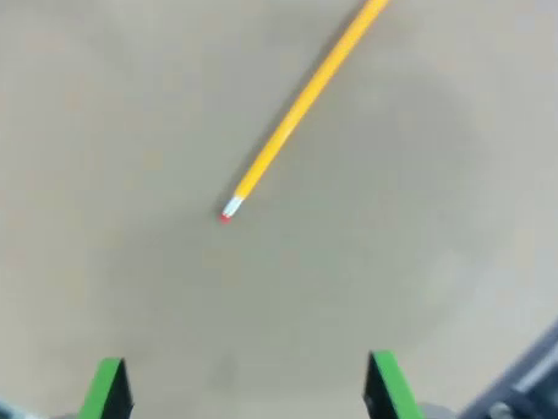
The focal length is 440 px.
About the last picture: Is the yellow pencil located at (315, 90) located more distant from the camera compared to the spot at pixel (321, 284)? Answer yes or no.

no

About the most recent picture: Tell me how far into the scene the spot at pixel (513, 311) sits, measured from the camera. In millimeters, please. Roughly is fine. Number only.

329

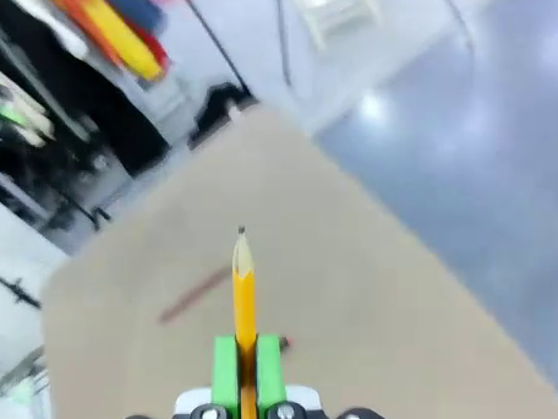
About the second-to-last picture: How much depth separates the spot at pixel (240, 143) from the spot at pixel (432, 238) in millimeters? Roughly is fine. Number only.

39

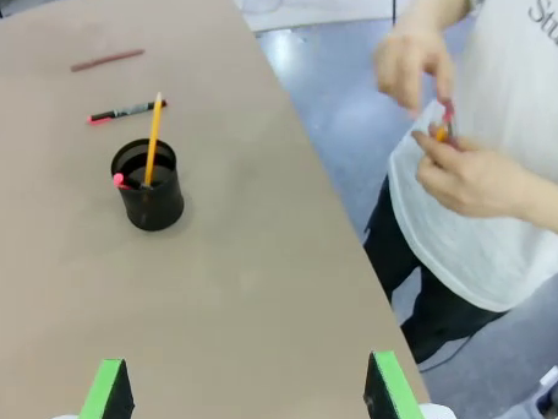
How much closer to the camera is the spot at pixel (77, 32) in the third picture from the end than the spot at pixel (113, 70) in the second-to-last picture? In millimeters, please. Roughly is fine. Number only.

1525

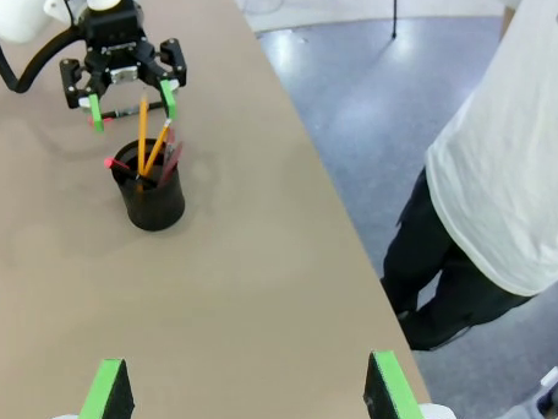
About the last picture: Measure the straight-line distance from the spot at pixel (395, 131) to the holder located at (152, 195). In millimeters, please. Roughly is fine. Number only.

1705

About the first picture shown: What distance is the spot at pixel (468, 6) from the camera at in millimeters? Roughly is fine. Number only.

233

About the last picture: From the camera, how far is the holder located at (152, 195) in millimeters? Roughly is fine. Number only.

516

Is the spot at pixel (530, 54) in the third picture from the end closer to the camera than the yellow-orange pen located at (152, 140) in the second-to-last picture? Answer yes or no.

no

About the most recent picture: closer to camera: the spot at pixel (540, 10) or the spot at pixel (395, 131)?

spot at pixel (540, 10)

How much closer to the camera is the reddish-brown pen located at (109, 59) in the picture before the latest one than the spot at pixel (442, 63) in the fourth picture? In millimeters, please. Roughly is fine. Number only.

1605

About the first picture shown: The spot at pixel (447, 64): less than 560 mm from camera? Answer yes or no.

yes

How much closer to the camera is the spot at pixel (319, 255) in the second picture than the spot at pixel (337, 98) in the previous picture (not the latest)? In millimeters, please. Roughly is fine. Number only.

1536

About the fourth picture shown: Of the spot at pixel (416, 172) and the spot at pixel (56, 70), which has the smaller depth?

spot at pixel (56, 70)

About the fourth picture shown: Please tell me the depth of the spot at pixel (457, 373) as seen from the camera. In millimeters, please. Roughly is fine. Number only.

1432

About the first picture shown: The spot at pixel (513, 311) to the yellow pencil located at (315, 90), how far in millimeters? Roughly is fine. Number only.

246

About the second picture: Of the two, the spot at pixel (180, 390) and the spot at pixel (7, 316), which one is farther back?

spot at pixel (7, 316)

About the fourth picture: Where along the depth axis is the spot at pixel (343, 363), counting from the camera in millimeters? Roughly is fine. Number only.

514

